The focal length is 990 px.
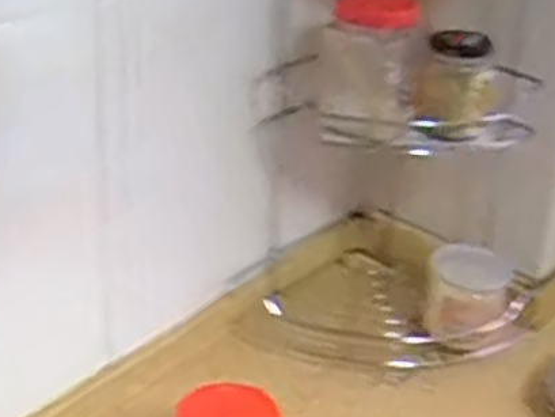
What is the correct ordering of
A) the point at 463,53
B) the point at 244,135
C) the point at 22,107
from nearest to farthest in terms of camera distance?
the point at 22,107, the point at 463,53, the point at 244,135

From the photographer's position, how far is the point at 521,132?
44.59 inches

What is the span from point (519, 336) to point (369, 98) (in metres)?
0.362

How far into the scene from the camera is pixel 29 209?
2.849ft

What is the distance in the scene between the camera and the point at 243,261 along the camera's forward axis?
45.49 inches

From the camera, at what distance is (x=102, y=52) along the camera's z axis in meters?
0.876

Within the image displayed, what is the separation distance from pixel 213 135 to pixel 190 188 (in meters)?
0.064

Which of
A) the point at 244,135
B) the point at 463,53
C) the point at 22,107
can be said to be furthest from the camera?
the point at 244,135

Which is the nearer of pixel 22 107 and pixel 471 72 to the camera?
pixel 22 107

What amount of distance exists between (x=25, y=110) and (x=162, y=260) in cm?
28.6

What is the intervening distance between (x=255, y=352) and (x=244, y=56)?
0.328 m

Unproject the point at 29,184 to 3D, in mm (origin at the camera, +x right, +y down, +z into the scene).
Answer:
(-217, -22, 865)

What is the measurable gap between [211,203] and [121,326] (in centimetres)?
17.8

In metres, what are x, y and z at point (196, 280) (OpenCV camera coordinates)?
(-0.092, 0.080, 1.124)

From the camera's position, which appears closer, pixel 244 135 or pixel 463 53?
pixel 463 53

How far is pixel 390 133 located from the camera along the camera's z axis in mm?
1021

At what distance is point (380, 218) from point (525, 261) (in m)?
0.202

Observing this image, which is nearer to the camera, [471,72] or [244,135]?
[471,72]

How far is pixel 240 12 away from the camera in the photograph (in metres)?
1.051

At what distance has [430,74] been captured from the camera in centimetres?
103.0

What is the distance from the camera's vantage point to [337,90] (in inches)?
41.29

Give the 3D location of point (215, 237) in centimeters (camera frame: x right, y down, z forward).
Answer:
(-7.1, 3.2, 113.3)

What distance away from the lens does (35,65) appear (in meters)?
0.834
